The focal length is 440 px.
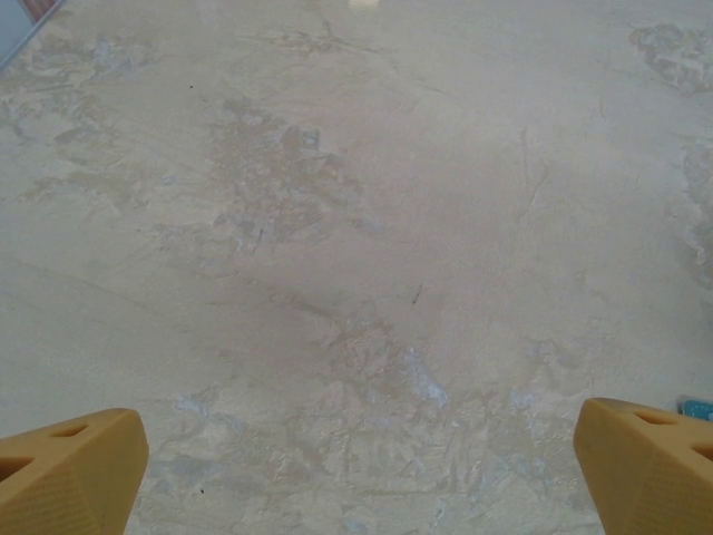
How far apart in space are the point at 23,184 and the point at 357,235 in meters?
0.209

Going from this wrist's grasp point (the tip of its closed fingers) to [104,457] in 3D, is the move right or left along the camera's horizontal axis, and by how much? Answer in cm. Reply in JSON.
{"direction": "left", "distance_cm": 4.8}

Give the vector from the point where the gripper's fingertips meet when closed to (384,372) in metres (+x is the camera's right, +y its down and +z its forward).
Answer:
(0.017, 0.025, 0.143)

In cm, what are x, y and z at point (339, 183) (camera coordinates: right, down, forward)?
(-0.8, -5.3, 28.6)

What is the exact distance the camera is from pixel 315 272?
0.846 feet

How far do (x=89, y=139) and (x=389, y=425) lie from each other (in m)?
0.260

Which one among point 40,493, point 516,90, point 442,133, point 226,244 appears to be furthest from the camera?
point 516,90

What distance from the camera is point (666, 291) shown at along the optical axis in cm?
27.3

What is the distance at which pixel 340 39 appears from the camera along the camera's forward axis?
13.50 inches

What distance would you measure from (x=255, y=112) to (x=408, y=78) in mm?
119

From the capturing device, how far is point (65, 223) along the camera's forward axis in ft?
0.843

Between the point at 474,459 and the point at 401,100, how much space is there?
24.4 cm

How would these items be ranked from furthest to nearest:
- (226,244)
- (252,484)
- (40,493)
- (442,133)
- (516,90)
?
(516,90) > (442,133) > (226,244) > (252,484) > (40,493)

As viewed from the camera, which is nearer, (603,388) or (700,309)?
(603,388)

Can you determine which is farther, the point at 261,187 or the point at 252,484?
the point at 261,187

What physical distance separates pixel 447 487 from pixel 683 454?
17.1cm

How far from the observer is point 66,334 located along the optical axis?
23.0 centimetres

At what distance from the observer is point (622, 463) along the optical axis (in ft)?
0.255

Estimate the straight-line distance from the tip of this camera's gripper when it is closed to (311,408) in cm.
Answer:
13.9

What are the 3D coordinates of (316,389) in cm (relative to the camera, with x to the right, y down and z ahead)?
(-1.9, 6.6, 23.0)

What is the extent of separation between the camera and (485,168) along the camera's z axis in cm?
30.1

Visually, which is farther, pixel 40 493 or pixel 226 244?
pixel 226 244

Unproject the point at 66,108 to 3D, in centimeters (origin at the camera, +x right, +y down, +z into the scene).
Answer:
(-19.5, -10.6, 29.3)

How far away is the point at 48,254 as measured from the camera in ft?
0.813

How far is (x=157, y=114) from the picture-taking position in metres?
0.297

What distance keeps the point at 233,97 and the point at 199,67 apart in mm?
39

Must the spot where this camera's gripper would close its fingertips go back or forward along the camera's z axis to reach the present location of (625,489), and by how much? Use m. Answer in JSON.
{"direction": "back", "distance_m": 0.017}
